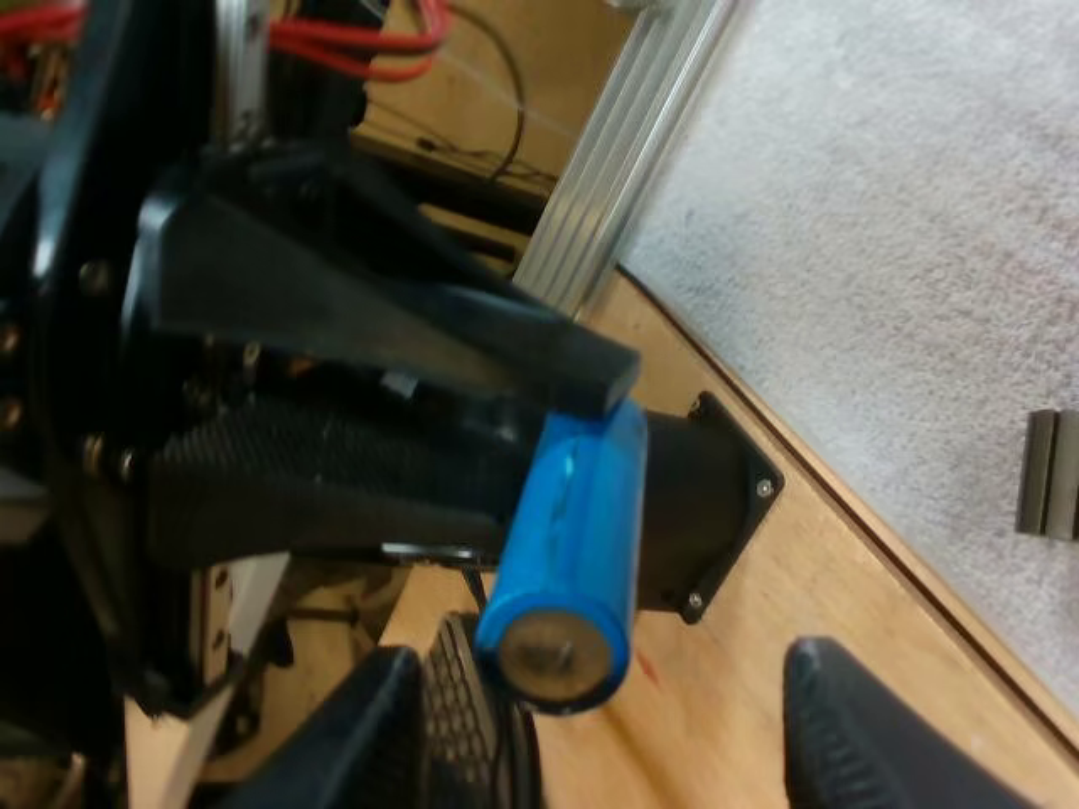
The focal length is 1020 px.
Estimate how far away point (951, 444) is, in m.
0.40
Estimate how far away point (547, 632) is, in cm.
11.8
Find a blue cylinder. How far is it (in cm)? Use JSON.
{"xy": [557, 622], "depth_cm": 11.6}
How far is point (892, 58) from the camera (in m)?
0.47
